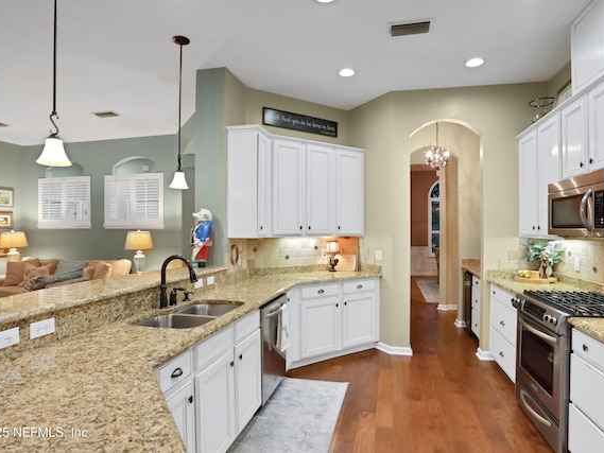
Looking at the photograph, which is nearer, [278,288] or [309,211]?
[278,288]

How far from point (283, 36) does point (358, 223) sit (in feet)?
7.31

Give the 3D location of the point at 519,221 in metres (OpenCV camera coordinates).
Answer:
(2.29, -0.06, 3.63)

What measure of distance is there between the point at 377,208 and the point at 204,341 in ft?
9.33

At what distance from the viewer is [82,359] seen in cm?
152

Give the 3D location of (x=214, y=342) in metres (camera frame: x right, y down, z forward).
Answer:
(-0.50, 0.67, 2.05)

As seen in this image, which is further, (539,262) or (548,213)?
(539,262)

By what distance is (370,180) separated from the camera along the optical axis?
4.29 meters

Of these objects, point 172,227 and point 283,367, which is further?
point 172,227

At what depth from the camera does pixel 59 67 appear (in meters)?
3.64

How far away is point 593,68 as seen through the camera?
7.78ft

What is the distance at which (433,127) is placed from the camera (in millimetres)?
5279

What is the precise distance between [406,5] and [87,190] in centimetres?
675

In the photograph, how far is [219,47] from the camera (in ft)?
10.2

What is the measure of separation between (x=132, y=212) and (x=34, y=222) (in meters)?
2.24

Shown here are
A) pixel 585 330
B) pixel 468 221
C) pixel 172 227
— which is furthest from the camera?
pixel 172 227

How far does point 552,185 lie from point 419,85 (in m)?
1.80

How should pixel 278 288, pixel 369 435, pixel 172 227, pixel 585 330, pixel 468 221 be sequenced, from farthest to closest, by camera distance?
1. pixel 172 227
2. pixel 468 221
3. pixel 278 288
4. pixel 369 435
5. pixel 585 330

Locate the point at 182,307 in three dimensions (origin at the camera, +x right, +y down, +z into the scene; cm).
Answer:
(-86, 58, 252)

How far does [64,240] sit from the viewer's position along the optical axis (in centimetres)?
706

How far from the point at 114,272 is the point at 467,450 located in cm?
560

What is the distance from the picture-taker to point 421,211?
10.7m

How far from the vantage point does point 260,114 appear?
4006 mm
